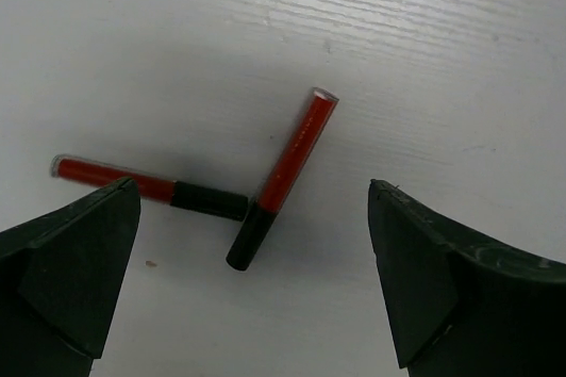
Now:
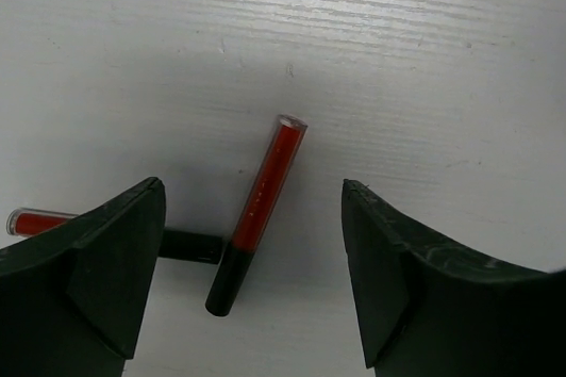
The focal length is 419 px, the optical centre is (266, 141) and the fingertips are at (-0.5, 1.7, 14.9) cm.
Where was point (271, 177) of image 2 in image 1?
[301, 144]
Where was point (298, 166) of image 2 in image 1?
[326, 136]
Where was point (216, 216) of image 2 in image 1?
[243, 175]
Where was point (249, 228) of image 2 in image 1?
[275, 190]
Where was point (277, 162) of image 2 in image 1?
[307, 130]
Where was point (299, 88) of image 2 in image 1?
[334, 64]
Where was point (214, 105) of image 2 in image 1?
[253, 73]
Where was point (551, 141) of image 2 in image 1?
[562, 133]
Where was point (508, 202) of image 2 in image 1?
[516, 189]
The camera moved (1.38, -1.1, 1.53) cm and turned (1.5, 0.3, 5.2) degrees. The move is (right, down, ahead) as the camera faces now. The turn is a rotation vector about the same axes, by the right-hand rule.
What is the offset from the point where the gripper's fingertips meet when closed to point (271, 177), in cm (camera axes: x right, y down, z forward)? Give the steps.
Same point in image 1: (301, 144)
Lens distortion: small
With the camera's turn undone = (301, 144) rotated by (-1.5, -0.3, -5.2) degrees = (299, 152)
Shift in x = 299 − 271 = 28 px
Pixels from centre = 299 − 266 = 33 px
Depth = (focal length × move right − pixels from centre × move ahead) ÷ shift = (419 × 1.38 − 33 × 1.53) ÷ 28 = (578.22 − 50.49) ÷ 28 = 527.73 ÷ 28 = 18.8 cm
Right of the camera = (x − centre x) × depth ÷ focal length = (271 − 266) × 18.8 ÷ 419 = 0.2 cm
Down from the camera = (y − centre y) × depth ÷ focal length = (177 − 141) × 18.8 ÷ 419 = 1.6 cm
Offset = (right, down, depth) − fingertips = (0.2, 1.6, 18.8) − (-0.5, 1.7, 14.9) = (0.7, -0.1, 3.9) cm
Would closing now pinch that exact spot? no
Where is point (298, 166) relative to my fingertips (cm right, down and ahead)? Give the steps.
Same point in image 1: (326, 136)
Lens distortion: small
With the camera's turn undone = (326, 136) rotated by (-1.5, -0.3, -5.2) degrees = (324, 142)
Shift in x = 324 − 298 = 26 px
Pixels from centre = 324 − 266 = 58 px
Depth = (focal length × move right − pixels from centre × move ahead) ÷ shift = (419 × 1.38 − 58 × 1.53) ÷ 26 = (578.22 − 88.74) ÷ 26 = 489.48 ÷ 26 = 18.8 cm
Right of the camera = (x − centre x) × depth ÷ focal length = (298 − 266) × 18.8 ÷ 419 = 1.4 cm
Down from the camera = (y − centre y) × depth ÷ focal length = (166 − 141) × 18.8 ÷ 419 = 1.1 cm
Offset = (right, down, depth) − fingertips = (1.4, 1.1, 18.8) − (-0.5, 1.7, 14.9) = (1.9, -0.6, 3.9) cm
Would closing now pinch that exact spot? no
